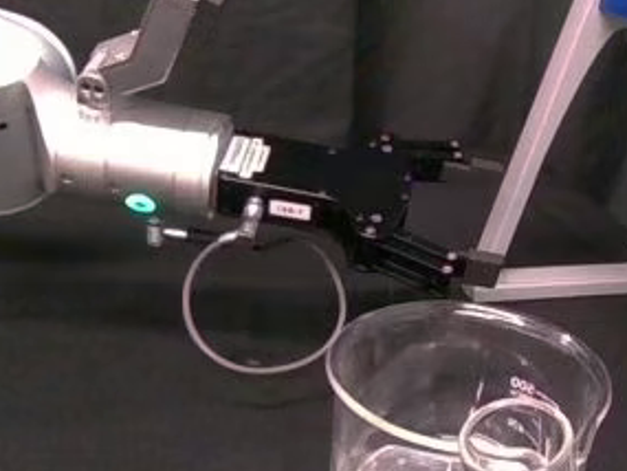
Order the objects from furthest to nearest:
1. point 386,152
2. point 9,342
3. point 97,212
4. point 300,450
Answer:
point 97,212
point 9,342
point 386,152
point 300,450

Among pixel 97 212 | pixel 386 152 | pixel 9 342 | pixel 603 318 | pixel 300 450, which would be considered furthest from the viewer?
pixel 97 212

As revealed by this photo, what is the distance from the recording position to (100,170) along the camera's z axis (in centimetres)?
45.1

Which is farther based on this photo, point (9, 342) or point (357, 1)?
point (357, 1)

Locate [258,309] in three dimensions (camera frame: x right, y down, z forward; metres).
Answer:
(-0.034, 0.048, 0.575)

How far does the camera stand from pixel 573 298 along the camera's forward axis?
626mm

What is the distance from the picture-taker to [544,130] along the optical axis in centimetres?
56.7

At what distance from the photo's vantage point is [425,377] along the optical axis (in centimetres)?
32.9

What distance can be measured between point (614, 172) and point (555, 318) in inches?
19.01

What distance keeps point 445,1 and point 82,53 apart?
1.186 feet

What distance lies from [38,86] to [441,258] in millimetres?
212

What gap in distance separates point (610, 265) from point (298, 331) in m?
0.26

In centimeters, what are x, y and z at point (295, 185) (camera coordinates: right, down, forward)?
(-0.8, -2.5, 45.3)

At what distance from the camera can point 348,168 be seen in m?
0.47

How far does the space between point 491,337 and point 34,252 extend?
0.41 meters

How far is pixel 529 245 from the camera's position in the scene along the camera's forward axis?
2.356 feet

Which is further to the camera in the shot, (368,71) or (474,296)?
(368,71)

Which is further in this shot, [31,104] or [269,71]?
[269,71]

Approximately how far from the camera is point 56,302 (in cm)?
57.1

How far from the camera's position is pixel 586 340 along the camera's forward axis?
570mm

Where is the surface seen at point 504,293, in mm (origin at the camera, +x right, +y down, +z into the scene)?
(138, 42, 613)

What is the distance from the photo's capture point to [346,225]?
44.7 cm

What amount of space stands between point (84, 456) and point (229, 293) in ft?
0.59
